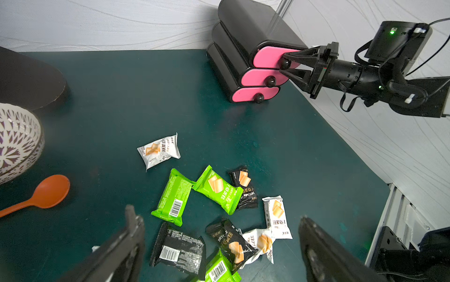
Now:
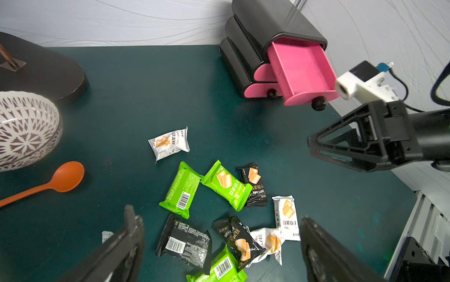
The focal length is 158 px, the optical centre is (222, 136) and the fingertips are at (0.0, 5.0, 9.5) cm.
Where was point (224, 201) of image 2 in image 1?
[217, 206]
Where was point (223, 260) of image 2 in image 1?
[218, 264]
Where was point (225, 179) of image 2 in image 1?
[216, 184]
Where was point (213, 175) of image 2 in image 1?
[204, 180]
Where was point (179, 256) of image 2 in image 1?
[174, 264]
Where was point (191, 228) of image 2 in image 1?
[184, 235]
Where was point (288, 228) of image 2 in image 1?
[278, 227]
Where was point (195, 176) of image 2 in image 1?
[187, 183]
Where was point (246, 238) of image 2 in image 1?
[239, 240]
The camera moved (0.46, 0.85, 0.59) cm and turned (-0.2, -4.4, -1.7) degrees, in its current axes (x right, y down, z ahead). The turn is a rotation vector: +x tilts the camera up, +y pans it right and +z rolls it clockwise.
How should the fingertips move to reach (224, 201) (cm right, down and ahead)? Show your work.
Same point in image 1: (217, 206)
Lens distortion: small
Without the rotation = (217, 206) rotated by (0.2, 4.4, 1.7) degrees = (227, 205)
Shift in y = 205 - 201 = 4 px, too small to triangulate
Depth by eye ~ 29.8 cm
Right of the camera ~ 0.4 cm
Down from the camera ~ 11.5 cm
Offset = (right, down, depth) - fingertips = (0.4, 11.5, 29.8) - (0.0, 5.0, 9.5) = (0.4, 6.5, 20.3) cm
Between the fingers? no
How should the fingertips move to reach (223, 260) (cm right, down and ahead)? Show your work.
Same point in image 1: (218, 264)
Lens distortion: small
Without the rotation = (218, 264) rotated by (0.2, 4.4, 1.7) degrees = (226, 263)
Shift in x = 226 - 223 = 3 px, too small to triangulate
Depth by eye ~ 24.1 cm
Right of the camera ~ 0.2 cm
Down from the camera ~ 17.7 cm
Offset = (right, down, depth) - fingertips = (0.2, 17.7, 24.1) - (0.0, 5.0, 9.5) = (0.2, 12.7, 14.6) cm
Between the fingers? no
